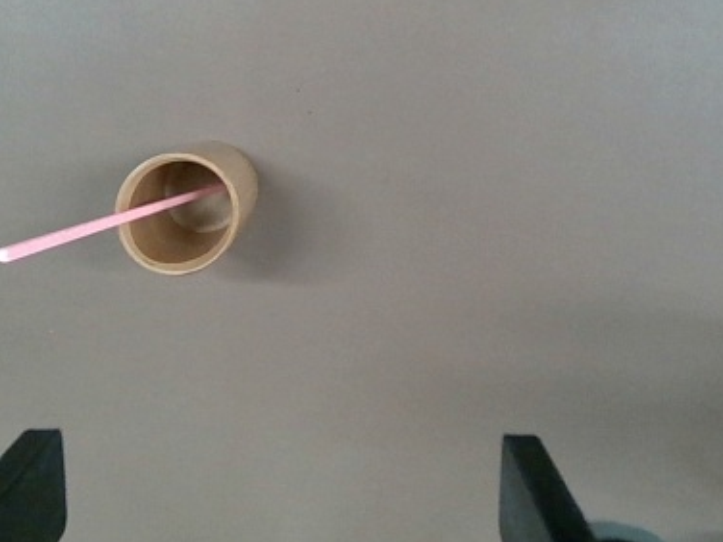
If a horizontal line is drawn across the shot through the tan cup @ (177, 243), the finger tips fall below it.
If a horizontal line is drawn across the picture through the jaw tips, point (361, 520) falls below it.
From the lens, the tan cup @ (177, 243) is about 56.0 centimeters away.
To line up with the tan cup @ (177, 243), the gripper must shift left.
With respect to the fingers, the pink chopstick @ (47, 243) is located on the left.
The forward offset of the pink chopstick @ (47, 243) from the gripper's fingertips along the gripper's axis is 25.3 centimeters.
